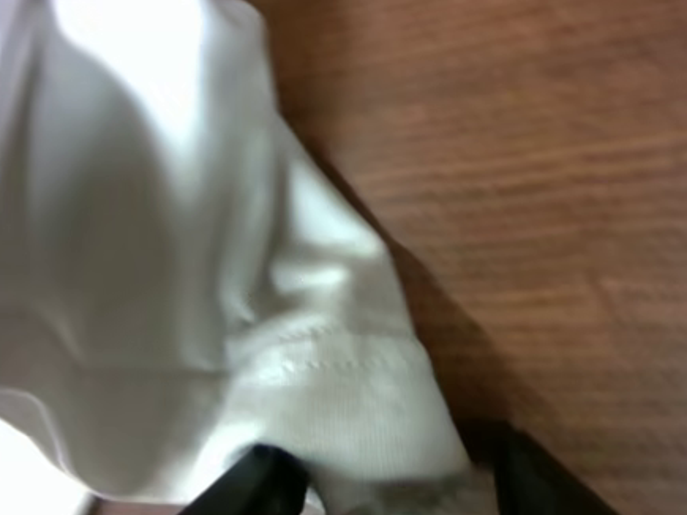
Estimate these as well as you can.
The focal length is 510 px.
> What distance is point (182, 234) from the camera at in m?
0.102 metres
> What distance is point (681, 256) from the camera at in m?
0.082 metres
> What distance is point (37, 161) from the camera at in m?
0.099 metres
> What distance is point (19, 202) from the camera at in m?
0.098 metres
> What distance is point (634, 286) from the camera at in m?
0.085 metres
